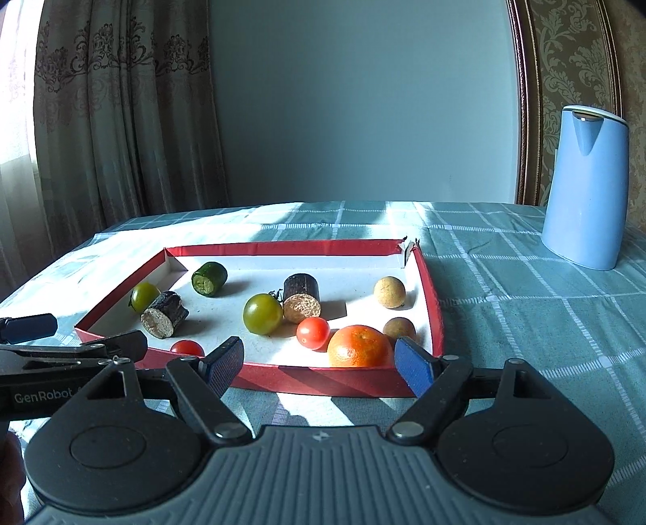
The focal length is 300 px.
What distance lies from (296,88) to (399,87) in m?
0.401

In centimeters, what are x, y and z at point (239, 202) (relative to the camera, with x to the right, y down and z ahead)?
(-37.5, -31.3, 136.9)

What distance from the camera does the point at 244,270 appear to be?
367 mm

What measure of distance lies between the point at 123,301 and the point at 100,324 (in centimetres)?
4.5

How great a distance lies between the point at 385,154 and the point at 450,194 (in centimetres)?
27.8

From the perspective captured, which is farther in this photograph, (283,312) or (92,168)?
(92,168)

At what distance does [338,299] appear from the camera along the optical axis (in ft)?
0.984

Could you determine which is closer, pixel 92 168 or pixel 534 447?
pixel 534 447

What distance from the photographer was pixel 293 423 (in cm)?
17.8

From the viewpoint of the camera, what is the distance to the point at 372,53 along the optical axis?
0.875 meters

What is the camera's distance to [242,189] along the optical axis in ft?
4.381

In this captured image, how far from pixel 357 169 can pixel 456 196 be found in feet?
1.275

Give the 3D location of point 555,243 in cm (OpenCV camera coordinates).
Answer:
(36.1, -3.9, 35.8)

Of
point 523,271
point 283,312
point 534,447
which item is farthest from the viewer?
point 523,271

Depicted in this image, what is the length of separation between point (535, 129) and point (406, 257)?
782mm

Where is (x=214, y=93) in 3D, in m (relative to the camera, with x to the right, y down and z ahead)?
(-0.482, -0.806, 1.165)

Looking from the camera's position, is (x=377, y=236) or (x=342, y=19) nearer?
(x=377, y=236)

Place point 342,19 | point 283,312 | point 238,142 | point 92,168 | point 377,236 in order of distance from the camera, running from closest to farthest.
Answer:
point 283,312, point 377,236, point 92,168, point 342,19, point 238,142

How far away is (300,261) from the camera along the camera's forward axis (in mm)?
356

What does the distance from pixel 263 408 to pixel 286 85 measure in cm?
119.5

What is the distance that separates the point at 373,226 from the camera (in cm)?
48.0

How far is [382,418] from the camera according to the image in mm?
176

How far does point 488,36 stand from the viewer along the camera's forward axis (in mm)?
667
